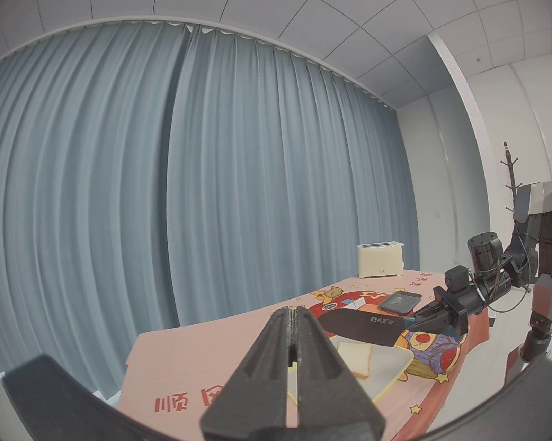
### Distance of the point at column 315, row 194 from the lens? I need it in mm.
around 1459mm

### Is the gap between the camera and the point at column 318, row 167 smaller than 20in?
no

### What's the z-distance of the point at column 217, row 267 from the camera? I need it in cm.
around 106.2cm

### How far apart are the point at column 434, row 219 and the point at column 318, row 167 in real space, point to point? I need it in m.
around 2.229m

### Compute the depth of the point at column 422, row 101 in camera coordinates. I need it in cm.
around 203.8cm

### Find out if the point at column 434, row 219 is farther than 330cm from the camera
no

